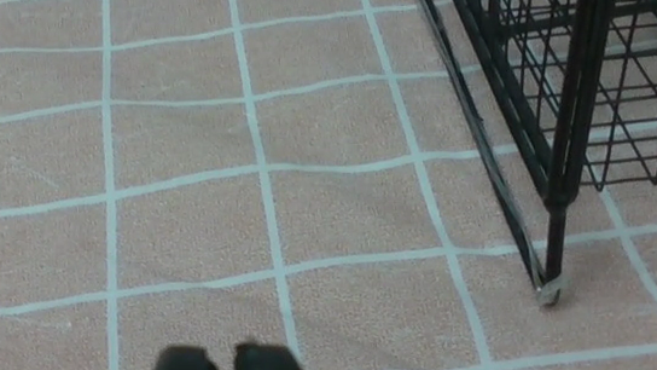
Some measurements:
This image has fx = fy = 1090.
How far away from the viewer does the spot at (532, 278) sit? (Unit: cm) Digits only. 29.6
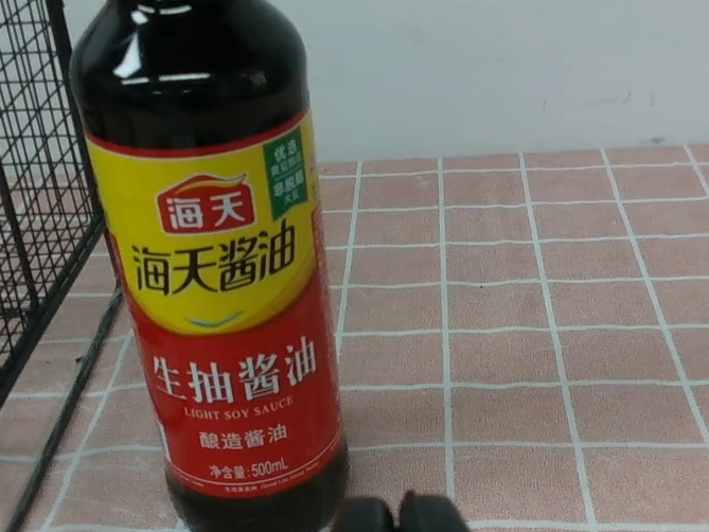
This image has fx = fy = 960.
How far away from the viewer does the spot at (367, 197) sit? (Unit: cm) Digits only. 55.8
